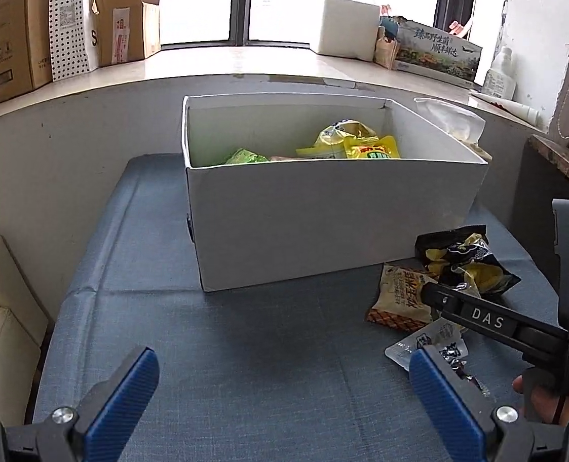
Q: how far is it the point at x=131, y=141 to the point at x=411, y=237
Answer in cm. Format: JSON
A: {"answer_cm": 44.4}
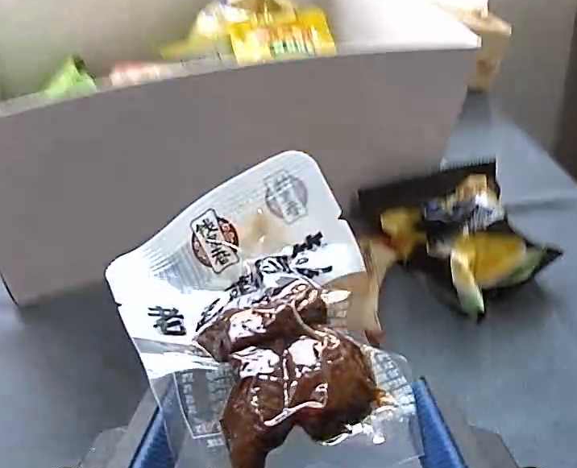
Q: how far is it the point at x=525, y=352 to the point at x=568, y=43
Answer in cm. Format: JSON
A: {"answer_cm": 60.5}
